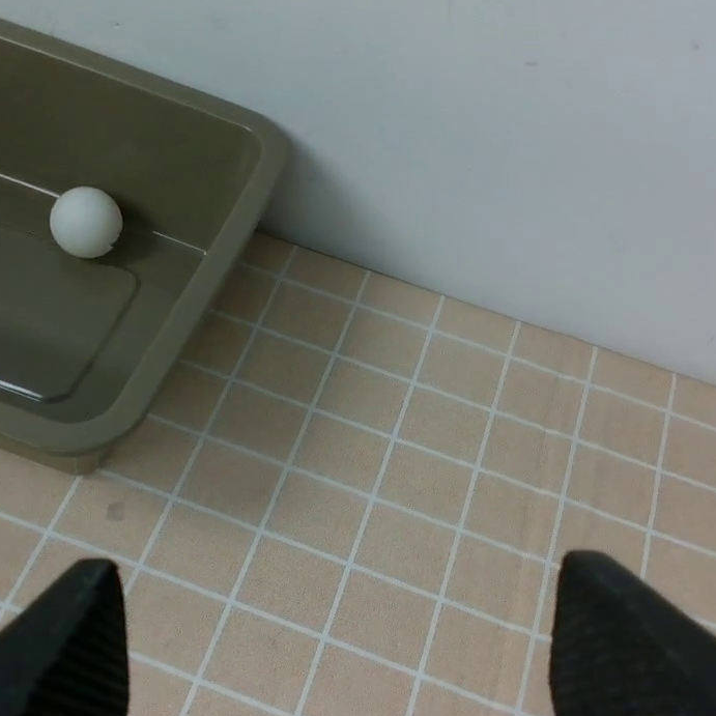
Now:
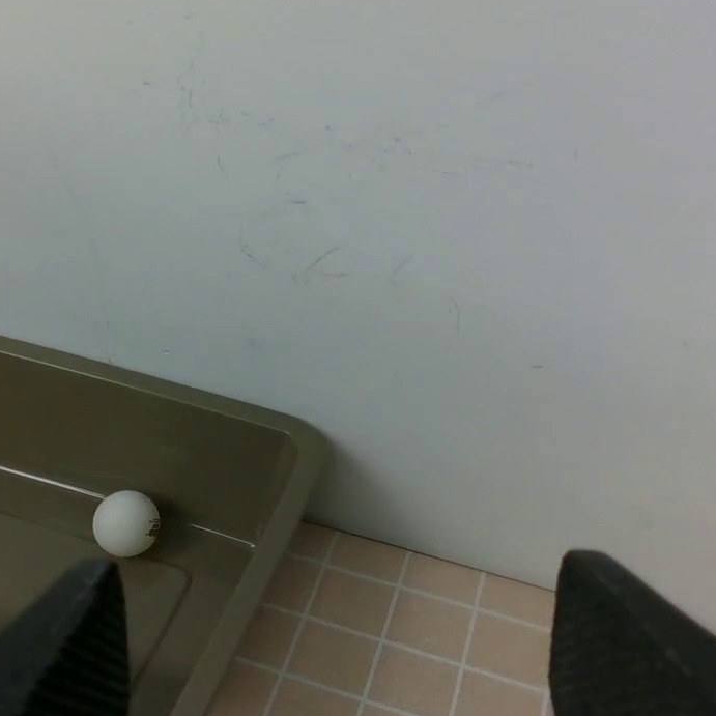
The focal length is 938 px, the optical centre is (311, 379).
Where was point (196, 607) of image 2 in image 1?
[145, 310]
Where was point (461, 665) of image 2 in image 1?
[412, 382]
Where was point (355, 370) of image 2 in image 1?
[328, 60]
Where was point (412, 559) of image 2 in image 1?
[372, 278]
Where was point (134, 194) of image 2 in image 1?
out of view
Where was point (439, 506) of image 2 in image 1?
[405, 223]
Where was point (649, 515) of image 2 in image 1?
[621, 241]
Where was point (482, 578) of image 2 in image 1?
[441, 301]
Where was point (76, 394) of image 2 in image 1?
[15, 70]
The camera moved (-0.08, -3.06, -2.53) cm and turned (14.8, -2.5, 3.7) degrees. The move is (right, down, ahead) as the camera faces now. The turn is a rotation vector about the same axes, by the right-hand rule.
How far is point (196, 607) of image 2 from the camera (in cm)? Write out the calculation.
In image 1: (145, 310)
Lens distortion: small
Corrected for the turn = (145, 310) rotated by (-14.8, 2.5, -3.7) degrees = (189, 564)
Parallax in y = 564 - 607 = -43 px
Pixels from centre = 564 - 379 = 185 px
Depth = (focal length * move down - pixels from centre * move ahead) / parallax = (938 * (-3.06) - 185 * (-2.53)) / (-43) = (-2870.28 - (-468.05)) / (-43) = -2402.23 / (-43) = 55.9 cm
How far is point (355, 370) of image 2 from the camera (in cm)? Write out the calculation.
In image 1: (328, 60)
Lens distortion: small
Corrected for the turn = (328, 60) rotated by (-14.8, 2.5, -3.7) degrees = (355, 312)
Parallax in y = 312 - 370 = -58 px
Pixels from centre = 312 - 379 = -67 px
Depth = (focal length * move down - pixels from centre * move ahead) / parallax = (938 * (-3.06) - (-67) * (-2.53)) / (-58) = (-2870.28 - 169.51) / (-58) = -3039.79 / (-58) = 52.4 cm
